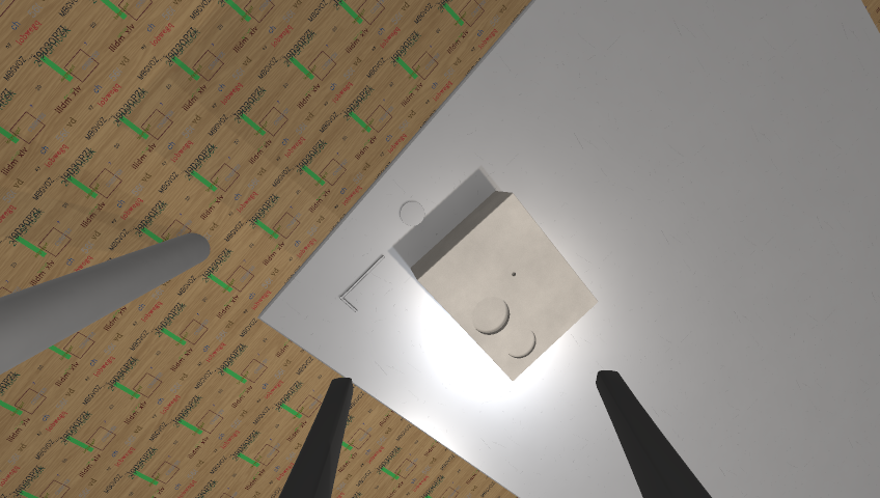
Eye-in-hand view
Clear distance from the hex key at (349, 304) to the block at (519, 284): 1.1 in
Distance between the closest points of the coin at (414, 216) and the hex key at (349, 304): 1.5 in
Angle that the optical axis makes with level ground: 74°
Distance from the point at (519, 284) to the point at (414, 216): 4.8 in
